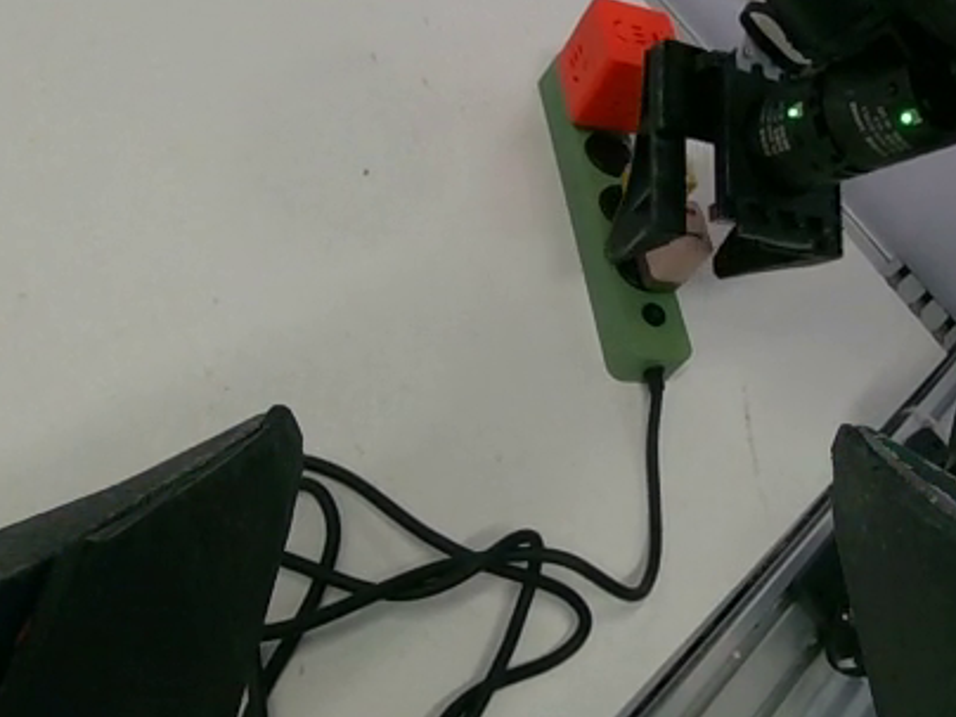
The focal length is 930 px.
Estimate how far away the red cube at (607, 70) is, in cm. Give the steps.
True size: about 8.2 cm
Edge pixels: (585, 126), (633, 5)
Apparent size = sqrt((633 - 585)^2 + (126 - 5)^2) = 130 px
Distance from the camera = focal length * true size / apparent size = 930 * 8.2 / 130 = 58.7 cm
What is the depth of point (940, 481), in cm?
11.4
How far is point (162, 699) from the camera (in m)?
0.10
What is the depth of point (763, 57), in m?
0.48
